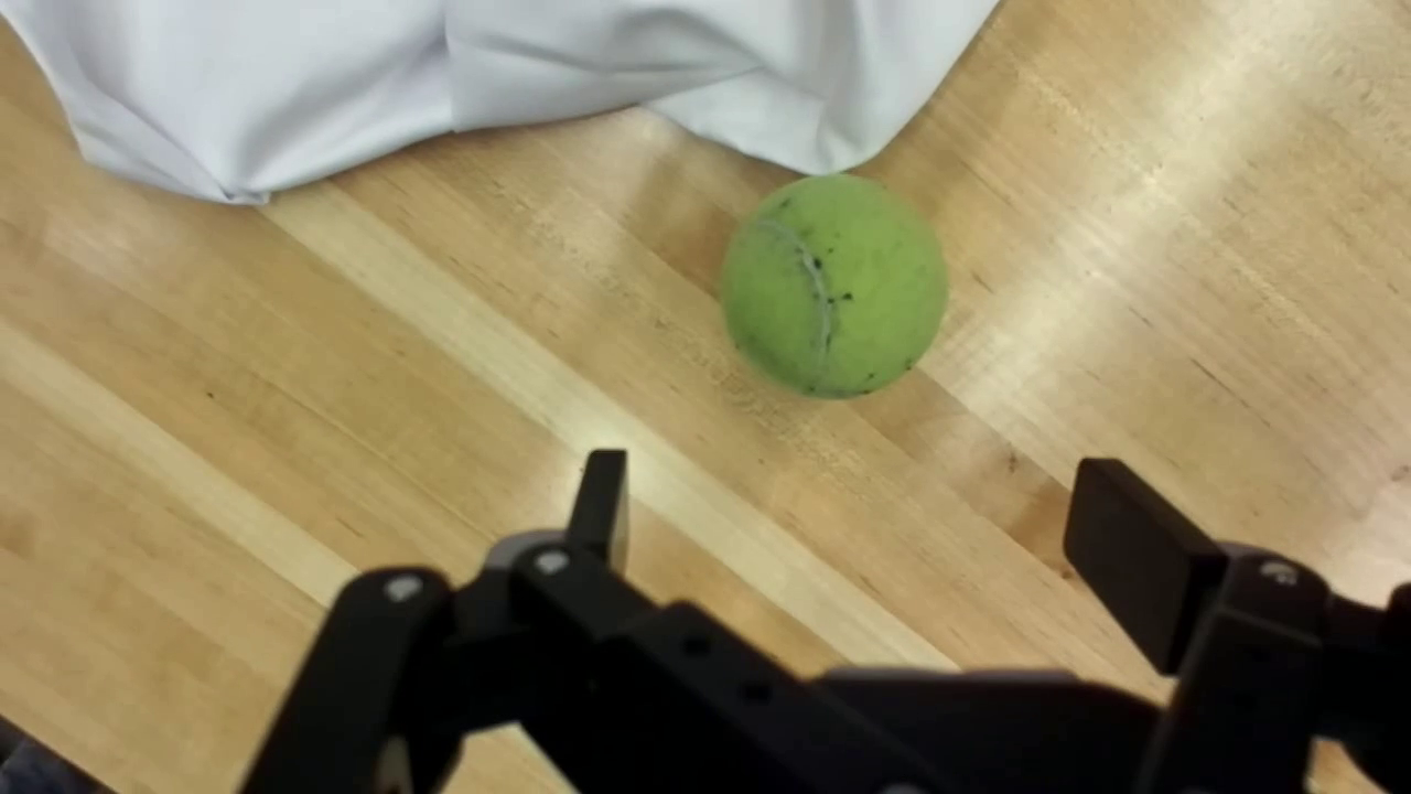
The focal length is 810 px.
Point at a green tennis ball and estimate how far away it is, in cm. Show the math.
Location: (836, 288)
Edges: (754, 212), (915, 364)
Size in pixels = √((915 - 754)² + (364 - 212)²) = 221 px
Physical size ≈ 6.0 cm
Depth = focal length · physical size / size in pixels = 810 · 6.0 / 221 = 22.0 cm
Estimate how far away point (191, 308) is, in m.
0.304
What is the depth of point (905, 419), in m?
0.282
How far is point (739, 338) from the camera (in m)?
0.226
